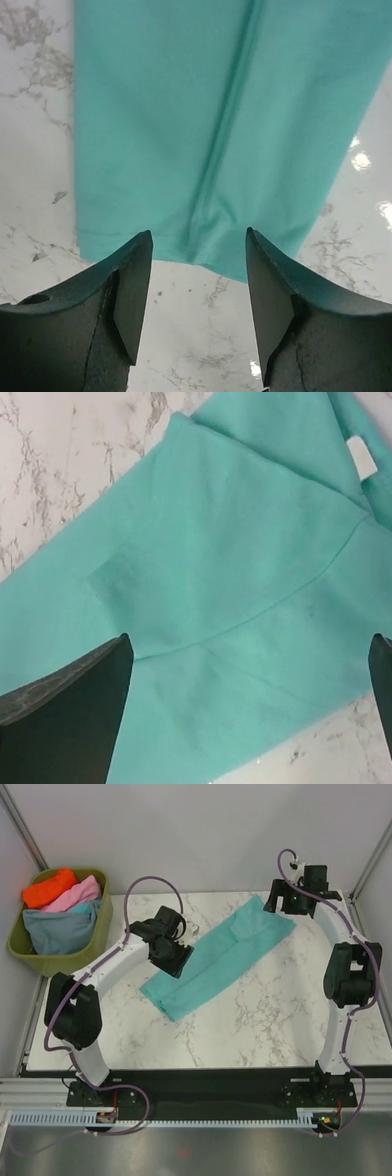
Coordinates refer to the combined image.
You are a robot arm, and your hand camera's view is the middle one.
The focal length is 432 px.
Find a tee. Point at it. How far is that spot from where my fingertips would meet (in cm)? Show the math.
Where the fingertips would meet: at (248, 647), depth ≈ 14.9 cm
Tee: at (236, 576), depth ≈ 27.8 cm
Ahead = object depth - fingertip depth = 27.8 - 14.9 = 12.9 cm
Right of the fingertips ≈ -1.0 cm
Down from the fingertips ≈ -2.7 cm
Straight-line distance = sqrt(ahead^2 + right^2 + down^2) = sqrt(12.9^2 + (-1.0)^2 + (-2.7)^2) = 13.2 cm
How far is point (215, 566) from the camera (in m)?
0.282
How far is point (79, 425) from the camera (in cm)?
31.9
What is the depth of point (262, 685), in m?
0.270
